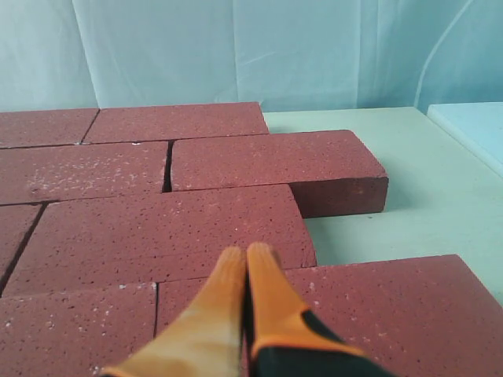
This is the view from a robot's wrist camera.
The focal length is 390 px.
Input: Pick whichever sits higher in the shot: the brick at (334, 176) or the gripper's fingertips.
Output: the brick at (334, 176)
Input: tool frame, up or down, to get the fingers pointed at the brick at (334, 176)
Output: down
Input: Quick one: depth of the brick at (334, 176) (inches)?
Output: 16.4 inches
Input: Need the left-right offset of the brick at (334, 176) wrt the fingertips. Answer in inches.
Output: right by 3.7 inches
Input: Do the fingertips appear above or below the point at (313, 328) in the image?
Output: above
